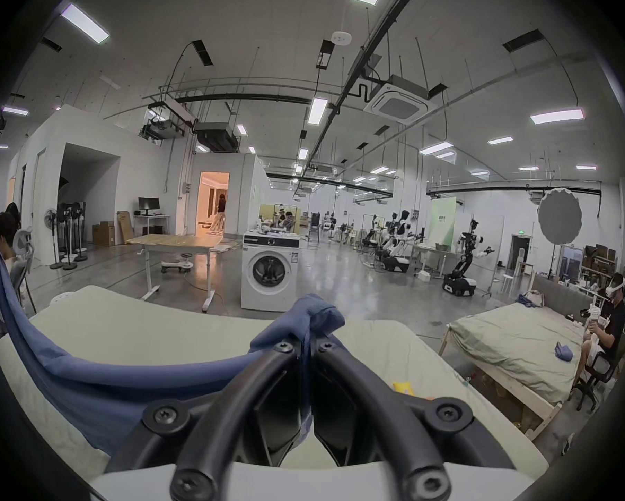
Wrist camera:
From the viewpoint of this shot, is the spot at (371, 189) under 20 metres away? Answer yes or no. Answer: Yes.
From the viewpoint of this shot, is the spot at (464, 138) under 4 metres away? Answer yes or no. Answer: No.
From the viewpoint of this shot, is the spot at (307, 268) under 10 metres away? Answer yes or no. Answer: Yes.
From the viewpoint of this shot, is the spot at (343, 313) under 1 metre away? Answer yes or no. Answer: No.
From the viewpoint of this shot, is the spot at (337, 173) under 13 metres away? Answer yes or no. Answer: Yes.
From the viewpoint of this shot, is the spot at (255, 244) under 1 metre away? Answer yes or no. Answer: No.
